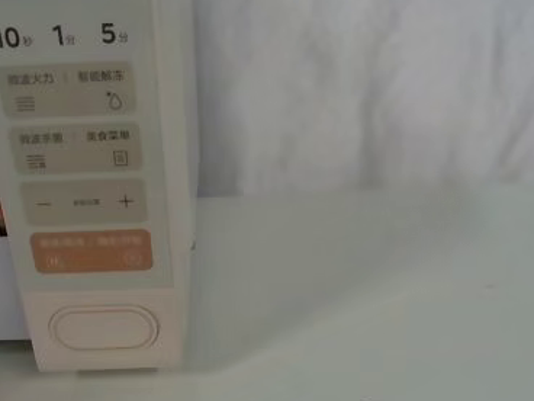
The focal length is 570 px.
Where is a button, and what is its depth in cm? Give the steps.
Pixel: (109, 326)
Opposite edges: (50, 327), (157, 327)
Apparent span = 157 - 50 = 107 px
True span ≈ 5.7 cm
Depth = focal length · true span / apparent span = 570 · 5.7 / 107 = 30.4 cm
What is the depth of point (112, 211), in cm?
27.0
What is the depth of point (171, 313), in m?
0.298
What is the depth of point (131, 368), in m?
0.316
